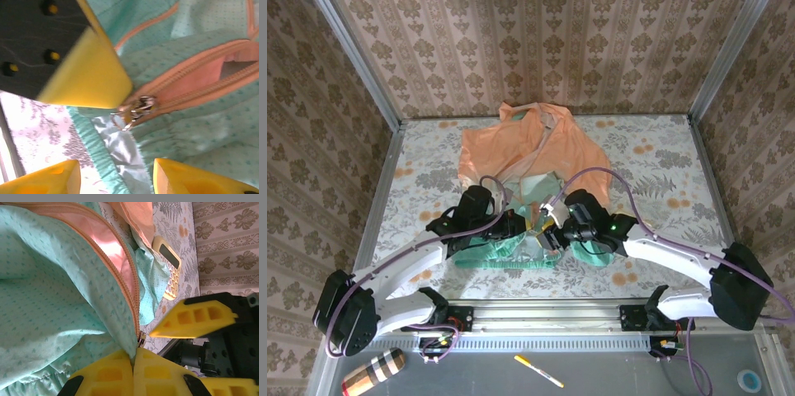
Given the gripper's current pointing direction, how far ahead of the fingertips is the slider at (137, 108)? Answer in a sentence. It's 0.8 inches.
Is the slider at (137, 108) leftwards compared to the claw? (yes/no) No.
